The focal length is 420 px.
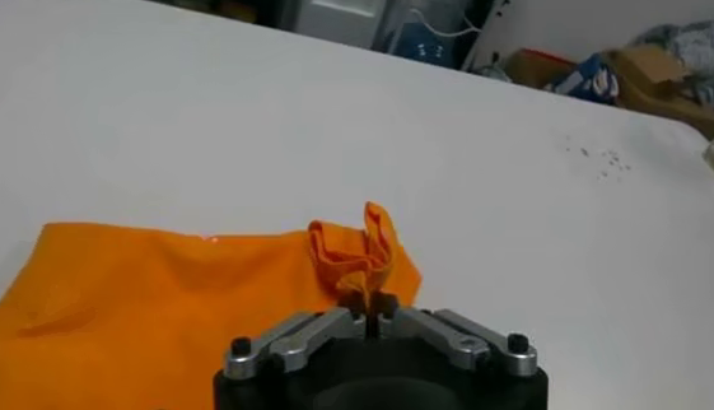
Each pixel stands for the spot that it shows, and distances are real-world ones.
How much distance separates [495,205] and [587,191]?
15.8 centimetres

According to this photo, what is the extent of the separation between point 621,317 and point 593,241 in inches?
3.70

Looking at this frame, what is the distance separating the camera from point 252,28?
1.802 feet

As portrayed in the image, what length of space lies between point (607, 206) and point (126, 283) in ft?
1.731

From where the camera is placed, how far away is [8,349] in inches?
8.16

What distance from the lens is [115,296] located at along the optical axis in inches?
9.69

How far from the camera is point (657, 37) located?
2.087 metres

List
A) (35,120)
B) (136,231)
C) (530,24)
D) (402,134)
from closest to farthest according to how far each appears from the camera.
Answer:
1. (136,231)
2. (35,120)
3. (402,134)
4. (530,24)

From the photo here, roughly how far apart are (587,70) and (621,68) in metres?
0.185

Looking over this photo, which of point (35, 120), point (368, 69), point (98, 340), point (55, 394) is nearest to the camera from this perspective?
point (55, 394)

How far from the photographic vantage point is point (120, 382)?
227 mm

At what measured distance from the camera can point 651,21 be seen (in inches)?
79.64

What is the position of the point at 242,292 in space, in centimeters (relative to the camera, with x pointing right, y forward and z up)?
(-7.8, 28.4, -5.9)

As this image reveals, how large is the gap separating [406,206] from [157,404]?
0.263 m

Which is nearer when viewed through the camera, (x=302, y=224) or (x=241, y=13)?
(x=302, y=224)

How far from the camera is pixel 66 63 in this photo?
40.2 cm

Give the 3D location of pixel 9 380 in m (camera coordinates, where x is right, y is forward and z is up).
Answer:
(-0.171, 0.200, -0.086)

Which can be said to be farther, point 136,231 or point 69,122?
point 69,122

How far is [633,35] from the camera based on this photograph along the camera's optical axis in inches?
81.58

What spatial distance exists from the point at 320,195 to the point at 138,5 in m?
0.357

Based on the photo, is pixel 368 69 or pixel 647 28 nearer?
pixel 368 69

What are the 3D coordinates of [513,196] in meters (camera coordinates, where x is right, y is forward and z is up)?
(0.177, 0.477, 0.009)

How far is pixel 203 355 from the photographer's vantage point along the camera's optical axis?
0.262m
